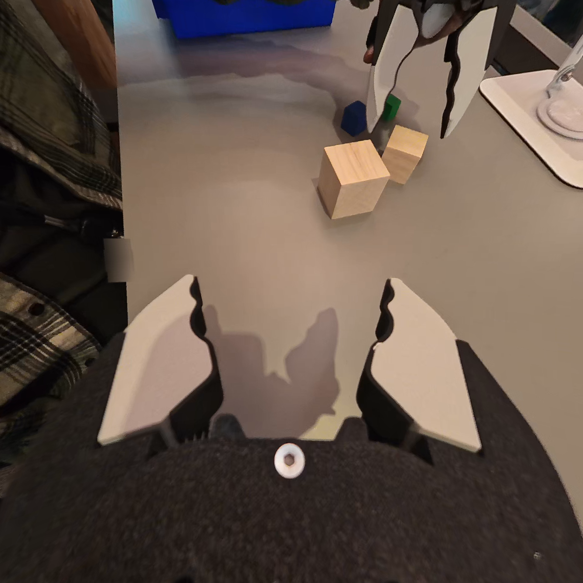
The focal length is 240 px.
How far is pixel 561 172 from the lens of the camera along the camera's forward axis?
1.012 feet

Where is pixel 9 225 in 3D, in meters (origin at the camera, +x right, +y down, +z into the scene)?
(-0.255, -0.060, 0.222)

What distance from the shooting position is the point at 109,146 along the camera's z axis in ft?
1.156

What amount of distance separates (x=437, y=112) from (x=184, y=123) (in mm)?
353

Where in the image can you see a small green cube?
(392, 107)

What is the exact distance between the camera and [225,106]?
33.8 centimetres

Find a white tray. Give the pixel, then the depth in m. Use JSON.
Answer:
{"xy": [517, 104], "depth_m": 0.358}

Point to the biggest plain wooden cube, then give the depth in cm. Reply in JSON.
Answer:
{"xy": [353, 178], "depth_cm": 23.0}

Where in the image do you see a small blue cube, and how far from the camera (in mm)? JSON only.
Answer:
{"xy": [354, 118], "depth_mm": 306}

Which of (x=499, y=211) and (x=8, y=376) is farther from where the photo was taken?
(x=499, y=211)

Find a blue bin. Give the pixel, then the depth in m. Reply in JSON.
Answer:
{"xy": [249, 17], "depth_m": 0.391}

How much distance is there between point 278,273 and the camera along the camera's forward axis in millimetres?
246

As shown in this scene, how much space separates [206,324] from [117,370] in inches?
6.23

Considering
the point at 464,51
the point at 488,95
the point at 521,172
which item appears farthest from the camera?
the point at 488,95

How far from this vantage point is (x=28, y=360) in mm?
238

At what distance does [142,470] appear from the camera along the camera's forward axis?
1.86 inches

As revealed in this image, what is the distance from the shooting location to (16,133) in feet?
0.783

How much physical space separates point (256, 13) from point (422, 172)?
376 mm

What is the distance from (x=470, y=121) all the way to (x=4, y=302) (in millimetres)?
579

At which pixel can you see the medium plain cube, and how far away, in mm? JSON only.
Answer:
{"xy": [404, 153], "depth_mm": 265}

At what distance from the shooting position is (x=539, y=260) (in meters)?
0.262

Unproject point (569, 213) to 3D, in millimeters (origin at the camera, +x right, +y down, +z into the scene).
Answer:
(328, -92, 288)

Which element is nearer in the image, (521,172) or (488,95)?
(521,172)
